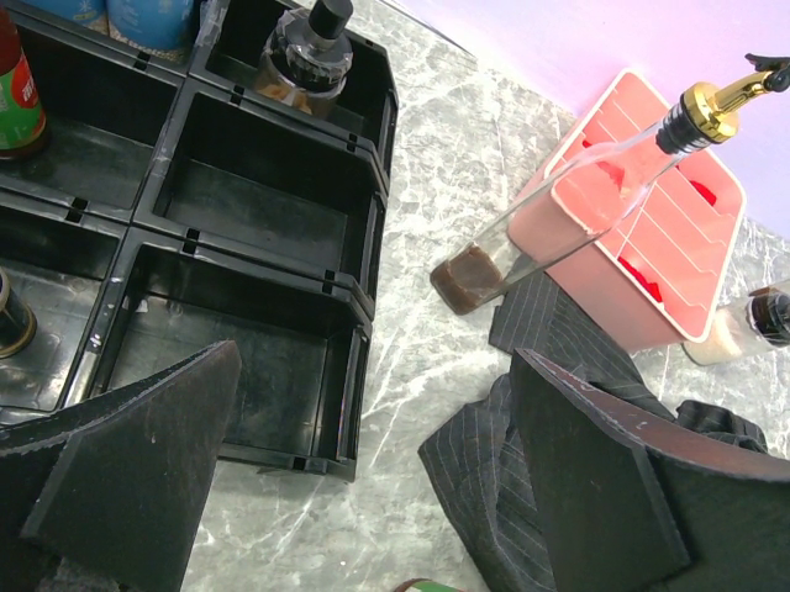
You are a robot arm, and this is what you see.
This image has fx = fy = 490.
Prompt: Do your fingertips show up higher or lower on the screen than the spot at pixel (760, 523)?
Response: higher

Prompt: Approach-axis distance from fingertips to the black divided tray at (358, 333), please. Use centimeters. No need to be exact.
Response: approximately 13 centimeters

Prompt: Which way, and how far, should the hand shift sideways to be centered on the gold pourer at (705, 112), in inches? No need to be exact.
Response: right 7 inches

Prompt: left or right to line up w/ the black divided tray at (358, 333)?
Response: left

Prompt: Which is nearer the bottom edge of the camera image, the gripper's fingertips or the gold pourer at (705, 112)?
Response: the gripper's fingertips

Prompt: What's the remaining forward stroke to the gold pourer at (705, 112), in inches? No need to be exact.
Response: approximately 6 inches

